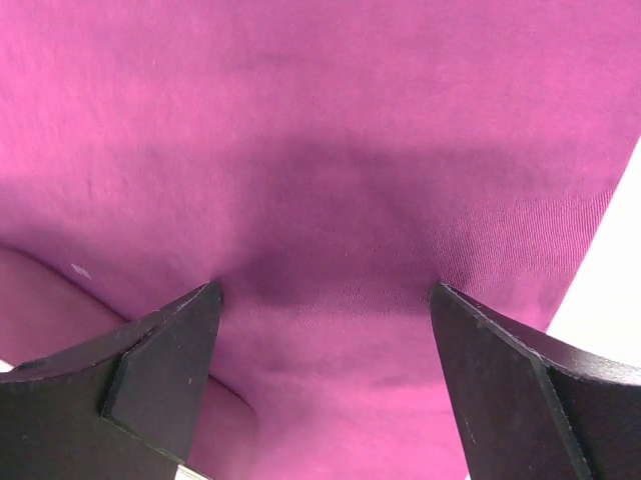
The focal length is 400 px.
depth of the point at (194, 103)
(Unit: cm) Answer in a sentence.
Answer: The point at (194, 103) has a depth from the camera of 12.6 cm.
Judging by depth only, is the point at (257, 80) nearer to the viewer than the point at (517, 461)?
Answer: no
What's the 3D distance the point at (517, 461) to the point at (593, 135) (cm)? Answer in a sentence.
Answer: The segment joining the point at (517, 461) and the point at (593, 135) has a length of 9.3 cm.
